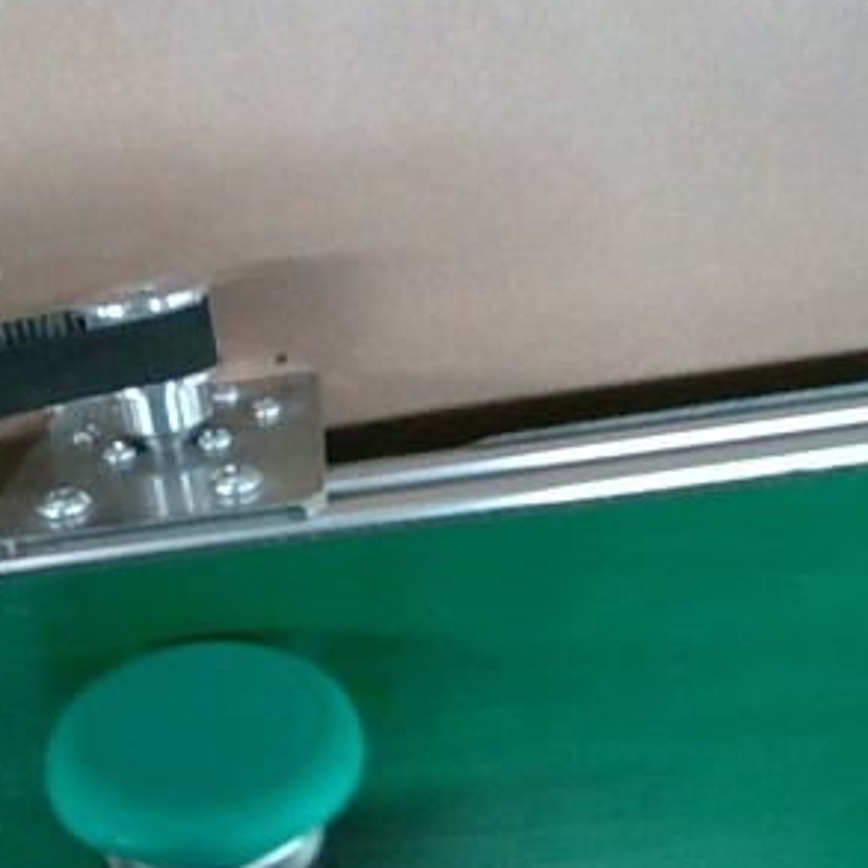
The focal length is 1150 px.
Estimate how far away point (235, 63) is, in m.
0.19
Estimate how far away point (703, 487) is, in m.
0.15
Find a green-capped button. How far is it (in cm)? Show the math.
Pixel: (199, 756)
Endpoints: (48, 758), (362, 758)
Apparent span = 362 − 48 = 314 px
True span ≈ 4.1 cm
Depth = focal length × true span ÷ apparent span = 1150 × 4.1 ÷ 314 = 15.0 cm
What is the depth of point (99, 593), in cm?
15.7
